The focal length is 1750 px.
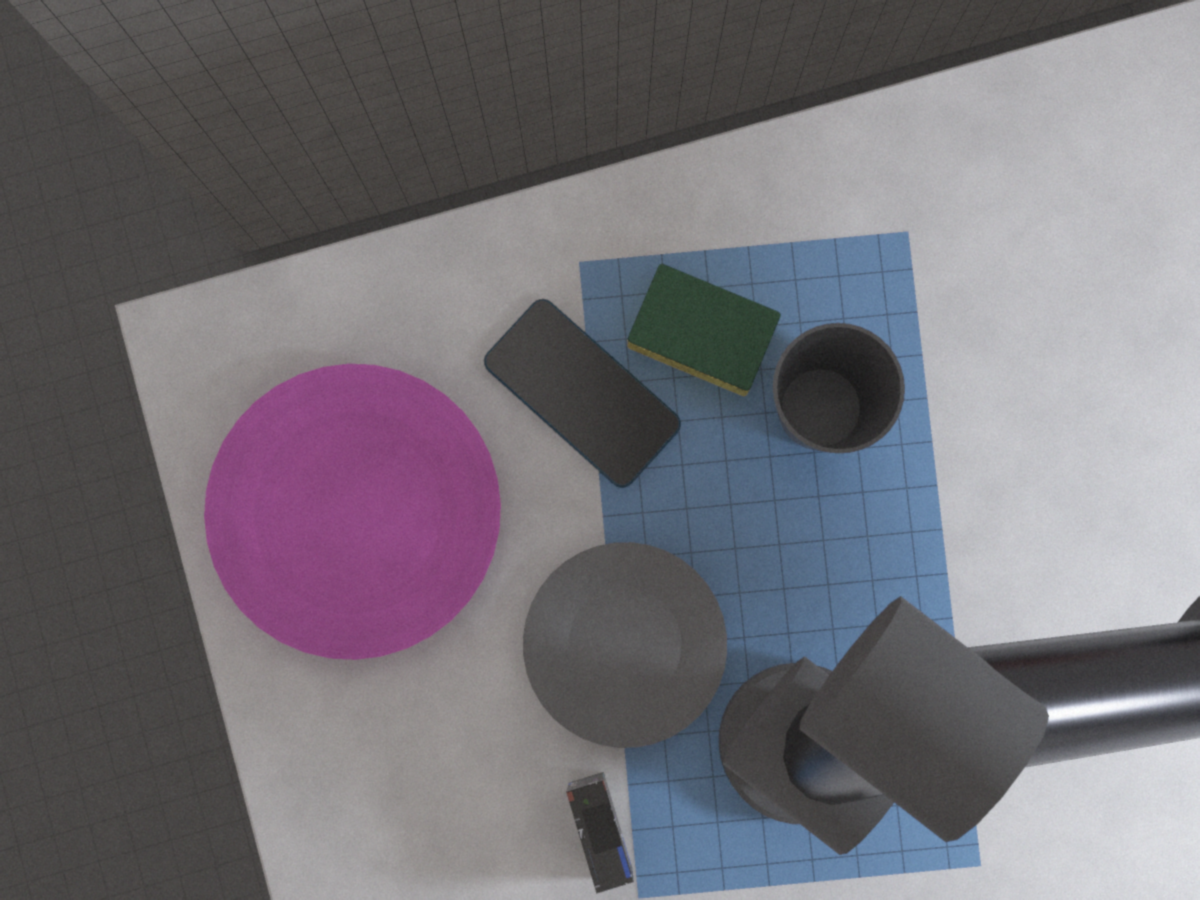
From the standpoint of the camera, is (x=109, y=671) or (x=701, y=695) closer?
(x=701, y=695)

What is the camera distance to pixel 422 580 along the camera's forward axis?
128.2 centimetres

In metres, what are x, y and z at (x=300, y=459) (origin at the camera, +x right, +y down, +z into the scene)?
(-0.222, 0.007, 1.296)

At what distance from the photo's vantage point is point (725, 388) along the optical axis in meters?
1.299

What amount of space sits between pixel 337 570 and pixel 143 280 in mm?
974

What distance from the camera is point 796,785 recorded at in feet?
3.541

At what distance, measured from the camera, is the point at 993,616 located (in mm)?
1285

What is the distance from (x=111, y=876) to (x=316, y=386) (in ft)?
3.347

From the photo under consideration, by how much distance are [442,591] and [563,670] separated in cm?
10.5

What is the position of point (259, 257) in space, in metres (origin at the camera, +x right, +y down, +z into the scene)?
(-0.418, -0.236, 2.142)

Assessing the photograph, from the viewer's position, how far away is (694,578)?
1274mm

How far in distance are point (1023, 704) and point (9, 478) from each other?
154.8 centimetres

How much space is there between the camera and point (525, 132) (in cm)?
198.9

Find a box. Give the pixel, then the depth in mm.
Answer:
[600, 832], 1189 mm

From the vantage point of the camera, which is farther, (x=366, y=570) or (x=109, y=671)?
(x=109, y=671)

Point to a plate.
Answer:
(352, 511)

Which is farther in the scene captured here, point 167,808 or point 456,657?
point 167,808

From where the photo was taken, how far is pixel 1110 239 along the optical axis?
4.315 ft

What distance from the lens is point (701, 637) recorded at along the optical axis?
1273 mm
